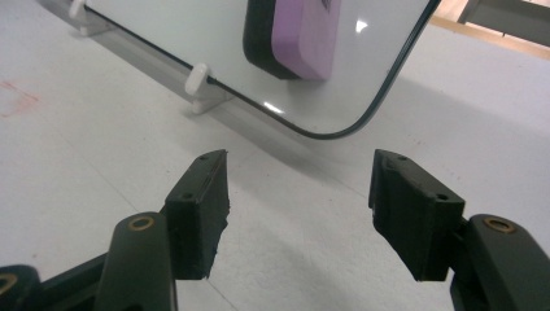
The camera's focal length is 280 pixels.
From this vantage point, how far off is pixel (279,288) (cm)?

Around 13.0 centimetres.

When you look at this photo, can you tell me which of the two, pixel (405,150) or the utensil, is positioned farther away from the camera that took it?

This photo doesn't show any utensil.

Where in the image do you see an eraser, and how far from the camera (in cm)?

(295,35), 11.6 centimetres

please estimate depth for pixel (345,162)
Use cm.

Around 18.5 centimetres.

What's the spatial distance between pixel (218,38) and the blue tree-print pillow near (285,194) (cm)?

I can't answer that: there isn't a blue tree-print pillow in the photo.

